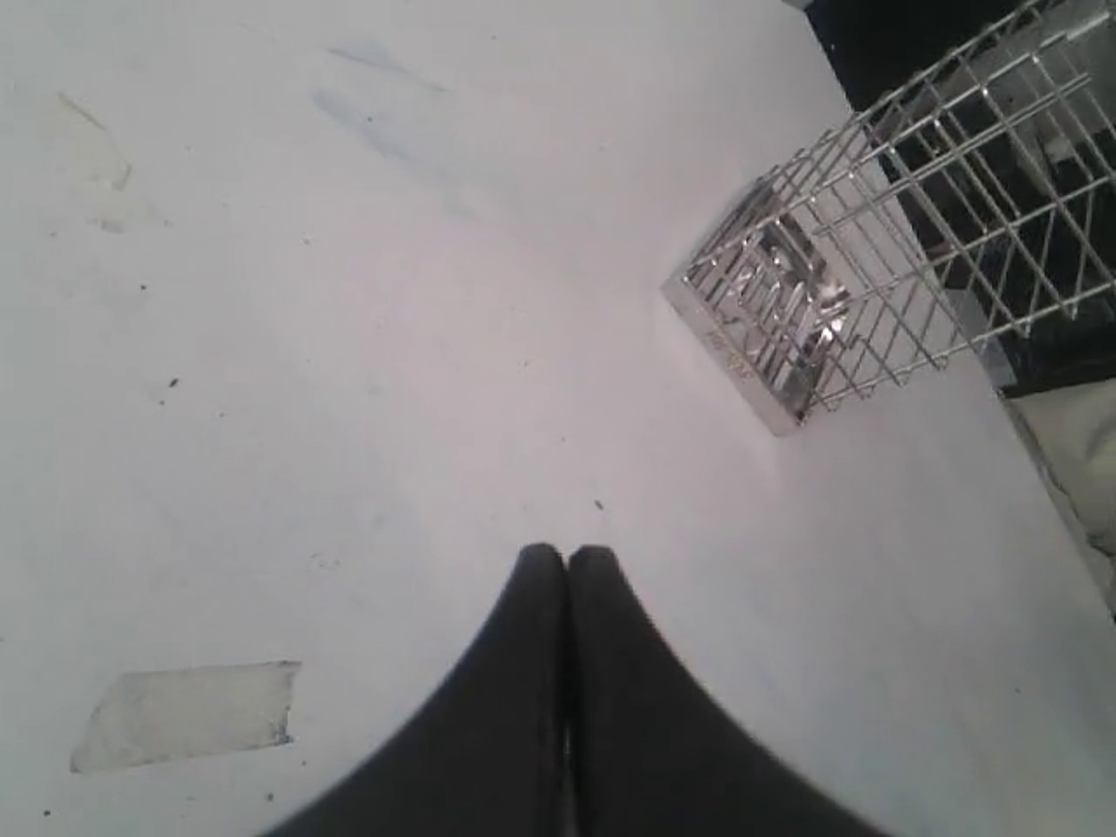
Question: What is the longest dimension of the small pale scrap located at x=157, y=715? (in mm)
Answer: Best guess, 46mm.

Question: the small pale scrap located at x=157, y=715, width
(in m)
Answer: About 0.020m across.

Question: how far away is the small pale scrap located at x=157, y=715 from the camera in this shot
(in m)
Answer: The camera is 0.201m from the small pale scrap located at x=157, y=715.

